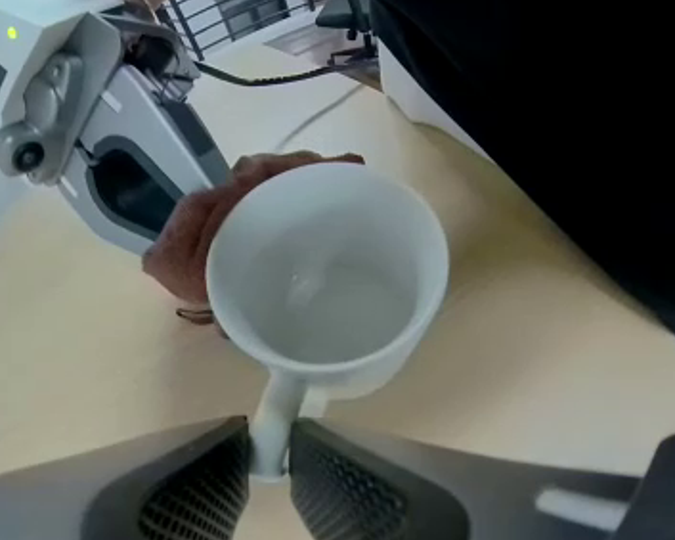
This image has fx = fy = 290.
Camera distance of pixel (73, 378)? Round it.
18 centimetres.
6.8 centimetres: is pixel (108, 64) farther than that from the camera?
Yes.
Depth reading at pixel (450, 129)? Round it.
27 centimetres.
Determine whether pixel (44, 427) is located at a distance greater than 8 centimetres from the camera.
Yes.
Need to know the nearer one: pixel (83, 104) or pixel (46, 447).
Pixel (83, 104).
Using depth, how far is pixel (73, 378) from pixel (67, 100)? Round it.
23 centimetres.
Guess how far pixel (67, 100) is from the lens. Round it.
9 centimetres.
